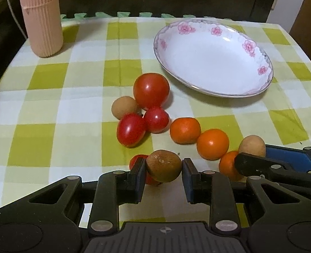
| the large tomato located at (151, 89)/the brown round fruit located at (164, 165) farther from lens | The large tomato |
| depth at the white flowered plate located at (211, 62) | 0.312 m |
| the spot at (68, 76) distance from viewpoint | 0.278 m |
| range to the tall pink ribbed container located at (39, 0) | 0.215 m |
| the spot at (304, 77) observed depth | 0.325 m |
